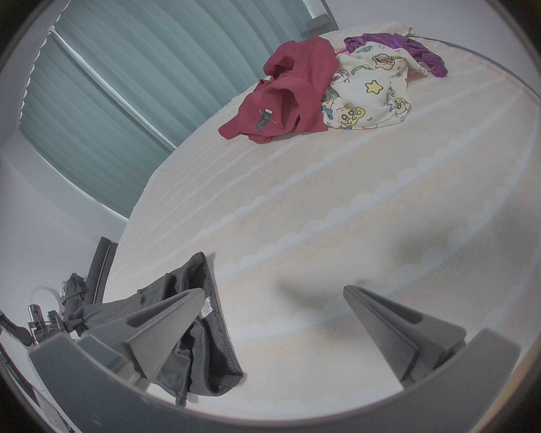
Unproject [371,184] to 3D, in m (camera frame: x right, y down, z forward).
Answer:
(0.105, -0.033, 0.140)

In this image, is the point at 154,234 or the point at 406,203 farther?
the point at 154,234

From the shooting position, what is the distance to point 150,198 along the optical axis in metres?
0.713

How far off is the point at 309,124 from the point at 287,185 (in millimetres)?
111

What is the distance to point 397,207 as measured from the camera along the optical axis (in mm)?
116

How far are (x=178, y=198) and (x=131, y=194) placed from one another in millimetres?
2072

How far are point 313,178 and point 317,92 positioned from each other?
0.141m

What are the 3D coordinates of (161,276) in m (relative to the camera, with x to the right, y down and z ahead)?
(-0.212, 0.118, 0.249)

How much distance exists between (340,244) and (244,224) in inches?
4.94

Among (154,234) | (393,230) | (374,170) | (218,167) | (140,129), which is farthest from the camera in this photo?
(140,129)

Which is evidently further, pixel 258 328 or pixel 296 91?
pixel 296 91

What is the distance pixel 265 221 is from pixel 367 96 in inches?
8.17

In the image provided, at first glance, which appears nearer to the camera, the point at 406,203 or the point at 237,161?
the point at 406,203

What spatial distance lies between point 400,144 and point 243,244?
231 millimetres

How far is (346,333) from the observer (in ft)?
0.304

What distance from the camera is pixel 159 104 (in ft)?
3.308

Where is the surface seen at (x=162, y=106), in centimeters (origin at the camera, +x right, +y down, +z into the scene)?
(-100.2, -101.5, 103.5)

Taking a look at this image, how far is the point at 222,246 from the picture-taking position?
0.210 m

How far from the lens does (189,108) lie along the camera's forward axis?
1132mm

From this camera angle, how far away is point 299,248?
15.1 centimetres

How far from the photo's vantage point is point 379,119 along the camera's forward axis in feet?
0.504

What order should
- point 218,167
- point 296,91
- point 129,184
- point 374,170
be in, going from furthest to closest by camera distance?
point 129,184, point 218,167, point 296,91, point 374,170

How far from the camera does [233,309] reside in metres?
0.154
